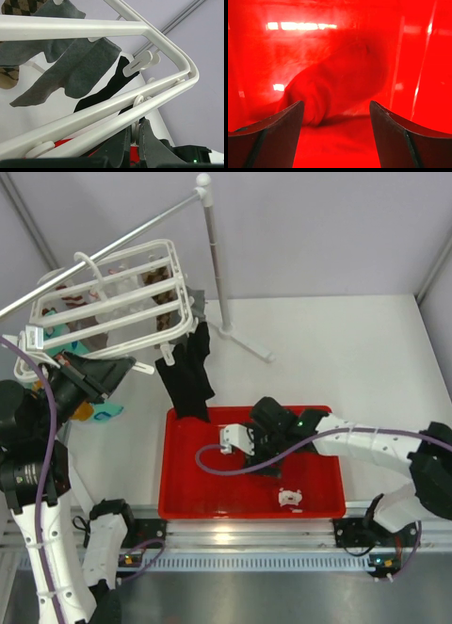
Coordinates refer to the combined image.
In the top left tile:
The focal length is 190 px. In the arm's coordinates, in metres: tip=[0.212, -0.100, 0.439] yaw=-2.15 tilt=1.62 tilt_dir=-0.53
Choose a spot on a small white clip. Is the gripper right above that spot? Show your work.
Small white clip: pixel (136, 124)
Spot straight below the gripper: (135, 123)
Gap right in the image ~ -0.009 m
Gap up in the image ~ -0.012 m
Image right, in the arm's axes = (cos(yaw), sin(yaw)) = (cos(-2.15), sin(-2.15)) = (-0.547, -0.837)
Image up, in the arm's axes = (-sin(yaw), cos(yaw)) = (0.837, -0.547)
Move = gap right * image right + gap up * image up = -0.009 * (-0.547, -0.837) + (-0.012) * (0.837, -0.547) = (-0.005, 0.014) m
Target = tip + move = (0.212, -0.100) + (-0.005, 0.014) = (0.207, -0.086) m
Distance to move = sqrt((-0.005)**2 + 0.014**2) = 0.015 m
Lined up (within 0.02 m)? 0.015 < 0.02, so yes
